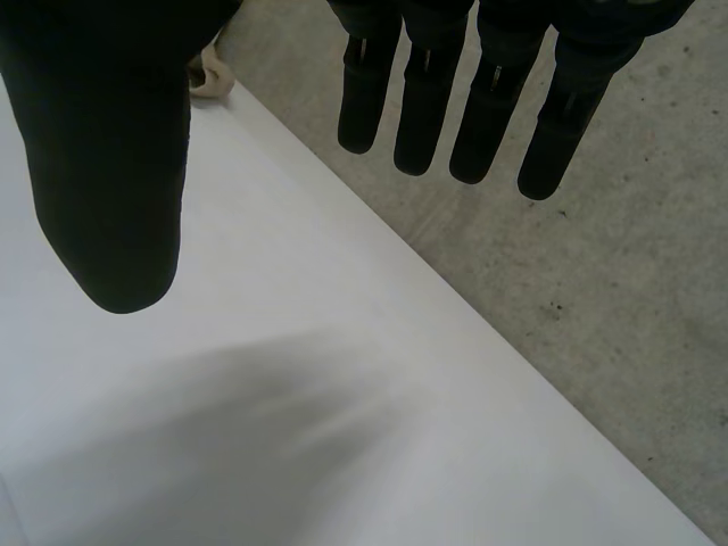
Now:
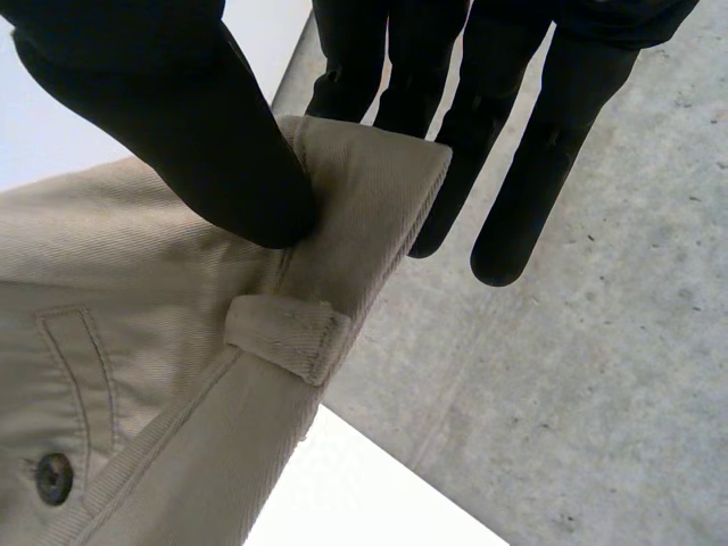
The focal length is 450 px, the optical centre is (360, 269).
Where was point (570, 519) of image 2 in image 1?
[559, 307]
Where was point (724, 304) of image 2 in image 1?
out of view
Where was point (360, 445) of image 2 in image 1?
[360, 206]
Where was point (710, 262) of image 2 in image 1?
out of view
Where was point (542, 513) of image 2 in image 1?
[531, 299]
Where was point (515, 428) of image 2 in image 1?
[529, 212]
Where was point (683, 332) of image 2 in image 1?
out of view
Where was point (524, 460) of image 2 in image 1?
[529, 245]
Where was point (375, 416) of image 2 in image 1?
[383, 187]
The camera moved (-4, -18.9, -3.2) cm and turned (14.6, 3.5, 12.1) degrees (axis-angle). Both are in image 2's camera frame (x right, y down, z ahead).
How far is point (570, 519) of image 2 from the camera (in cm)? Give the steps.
Same point in image 1: (559, 307)
Lens distortion: small
Corrected for the turn = (559, 307) rotated by (-14.6, -3.5, -12.1) degrees = (551, 382)
Parallax in y = 382 − 519 = -137 px
Pixels from centre = 382 − 269 = 113 px
Depth = (focal length × move down − pixels from centre × move ahead) ÷ parallax = (450 × (-18.9) − 113 × (-3.2)) ÷ (-137) = (-8505 − (-361.6)) ÷ (-137) = -8143.4 ÷ (-137) = 59.4 cm
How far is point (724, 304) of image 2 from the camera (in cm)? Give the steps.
Same point in image 1: out of view, so can't triangulate
Depth ≈ 53.1 cm
